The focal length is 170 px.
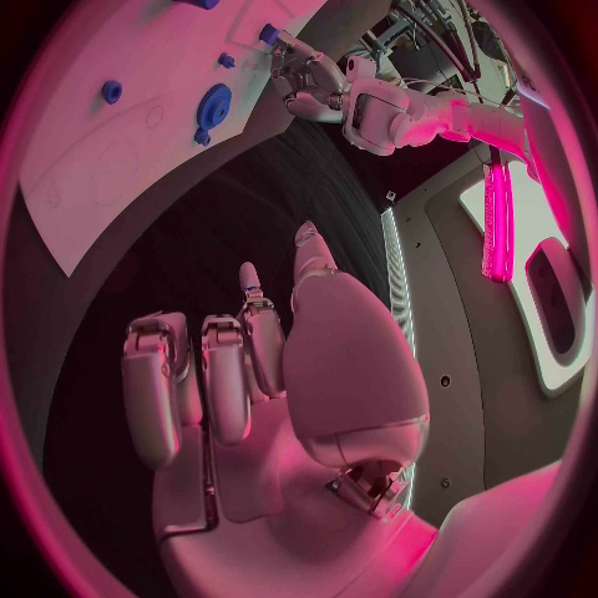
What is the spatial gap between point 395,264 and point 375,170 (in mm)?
1381

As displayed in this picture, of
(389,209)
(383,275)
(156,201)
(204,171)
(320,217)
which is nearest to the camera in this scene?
(156,201)

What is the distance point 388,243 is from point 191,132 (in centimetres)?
254.2

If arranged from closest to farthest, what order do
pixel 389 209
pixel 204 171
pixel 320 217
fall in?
pixel 204 171 → pixel 320 217 → pixel 389 209

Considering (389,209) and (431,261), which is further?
(389,209)

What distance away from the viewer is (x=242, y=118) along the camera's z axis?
0.883 feet

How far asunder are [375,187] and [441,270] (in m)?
1.724

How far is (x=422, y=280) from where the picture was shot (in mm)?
1440

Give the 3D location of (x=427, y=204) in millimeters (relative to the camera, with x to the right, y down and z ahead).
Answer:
(1848, -1031, 1744)

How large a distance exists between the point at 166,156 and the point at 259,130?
1.175ft

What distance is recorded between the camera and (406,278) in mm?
1637

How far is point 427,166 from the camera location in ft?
5.941

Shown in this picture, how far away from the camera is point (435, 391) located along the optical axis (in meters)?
0.939

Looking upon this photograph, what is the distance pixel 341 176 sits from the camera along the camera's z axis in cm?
184.1

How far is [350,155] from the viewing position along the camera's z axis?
7.333ft

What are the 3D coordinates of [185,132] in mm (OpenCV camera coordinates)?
(-151, -186, 162)

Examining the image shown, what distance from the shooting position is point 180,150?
17.9 cm

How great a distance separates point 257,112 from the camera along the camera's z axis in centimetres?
31.1

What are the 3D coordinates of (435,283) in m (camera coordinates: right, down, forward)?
(1.389, -0.118, 1.302)

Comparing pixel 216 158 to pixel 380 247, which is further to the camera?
pixel 380 247

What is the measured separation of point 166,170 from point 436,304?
1835 mm

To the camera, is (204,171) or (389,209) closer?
(204,171)

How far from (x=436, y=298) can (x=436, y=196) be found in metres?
1.350
